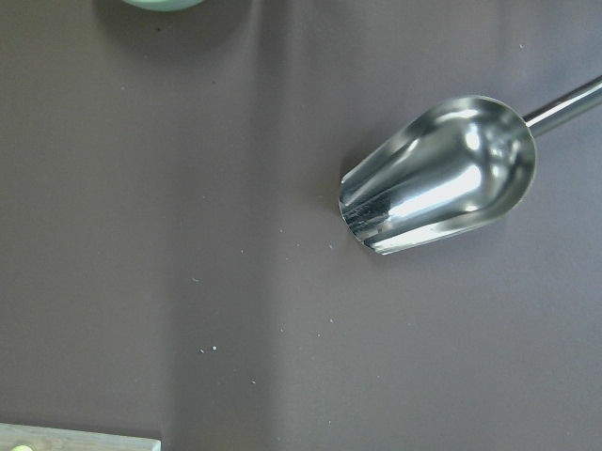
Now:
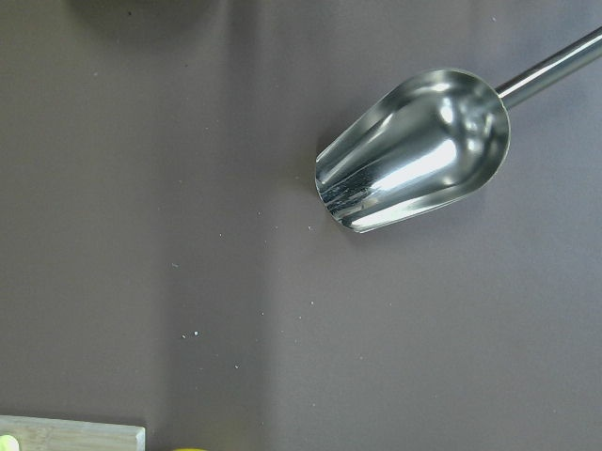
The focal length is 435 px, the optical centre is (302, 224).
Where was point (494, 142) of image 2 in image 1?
[519, 169]
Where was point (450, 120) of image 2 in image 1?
[475, 146]
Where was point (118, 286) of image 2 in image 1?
[138, 298]
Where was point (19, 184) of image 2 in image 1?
[42, 194]
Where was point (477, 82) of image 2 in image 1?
[505, 109]
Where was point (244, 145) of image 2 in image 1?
[268, 163]
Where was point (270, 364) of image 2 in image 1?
[287, 381]
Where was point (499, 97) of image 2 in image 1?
[526, 125]
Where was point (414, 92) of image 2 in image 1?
[441, 118]
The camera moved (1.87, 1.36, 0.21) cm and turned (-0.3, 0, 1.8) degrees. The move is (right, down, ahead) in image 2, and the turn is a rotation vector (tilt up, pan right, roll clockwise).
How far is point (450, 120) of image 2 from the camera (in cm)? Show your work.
Same point in image 1: (475, 146)
Lens distortion: small
With the camera's turn undone = (475, 146) rotated by (0.3, 0, -1.8) degrees = (473, 138)
Shift in x = 473 − 450 = 23 px
Pixels from centre = 473 − 302 = 171 px
Depth = (focal length × move right − pixels from centre × move ahead) ÷ shift = (435 × 1.87 − 171 × 0.21) ÷ 23 = (813.45 − 35.91) ÷ 23 = 777.54 ÷ 23 = 33.8 cm
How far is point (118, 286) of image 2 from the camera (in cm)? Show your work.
Same point in image 1: (138, 298)
Lens distortion: small
With the camera's turn undone = (138, 298) rotated by (0.3, 0, -1.8) degrees = (141, 301)
Shift in x = 141 − 118 = 23 px
Pixels from centre = 141 − 302 = -161 px
Depth = (focal length × move right − pixels from centre × move ahead) ÷ shift = (435 × 1.87 − (-161) × 0.21) ÷ 23 = (813.45 − (-33.81)) ÷ 23 = 847.26 ÷ 23 = 36.8 cm
